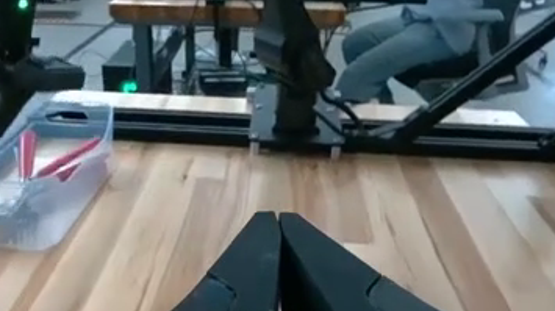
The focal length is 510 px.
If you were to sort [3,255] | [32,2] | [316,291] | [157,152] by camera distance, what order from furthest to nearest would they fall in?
[157,152], [3,255], [32,2], [316,291]

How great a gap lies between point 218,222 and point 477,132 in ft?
1.328

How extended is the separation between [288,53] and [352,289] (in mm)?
560

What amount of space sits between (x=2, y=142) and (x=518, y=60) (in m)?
0.632

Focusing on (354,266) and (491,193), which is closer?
(354,266)

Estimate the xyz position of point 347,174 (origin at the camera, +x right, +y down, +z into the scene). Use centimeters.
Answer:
(8.5, 2.3, 63.6)

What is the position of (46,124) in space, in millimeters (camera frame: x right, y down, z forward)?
(-302, -41, 634)

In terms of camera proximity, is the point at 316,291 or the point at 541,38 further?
the point at 541,38

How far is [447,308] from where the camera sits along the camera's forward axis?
17.26 inches

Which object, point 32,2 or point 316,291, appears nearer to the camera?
point 316,291

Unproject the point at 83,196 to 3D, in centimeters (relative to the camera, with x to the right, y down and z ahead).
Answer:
(-20.6, 4.3, 52.1)

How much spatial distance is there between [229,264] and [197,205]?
1.598ft

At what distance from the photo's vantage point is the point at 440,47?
1.921 meters

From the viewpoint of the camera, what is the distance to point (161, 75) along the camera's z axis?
191.8 cm

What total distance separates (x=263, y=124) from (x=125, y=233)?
0.272 meters

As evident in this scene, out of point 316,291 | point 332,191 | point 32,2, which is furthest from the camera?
point 332,191

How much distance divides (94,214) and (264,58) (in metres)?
0.280

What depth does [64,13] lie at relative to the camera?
482.2 centimetres

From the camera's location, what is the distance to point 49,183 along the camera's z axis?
0.445 metres

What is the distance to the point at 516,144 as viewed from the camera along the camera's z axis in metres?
0.693

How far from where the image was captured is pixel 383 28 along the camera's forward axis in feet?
6.794

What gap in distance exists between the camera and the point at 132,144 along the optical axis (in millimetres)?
678

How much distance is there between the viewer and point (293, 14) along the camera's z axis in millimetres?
602
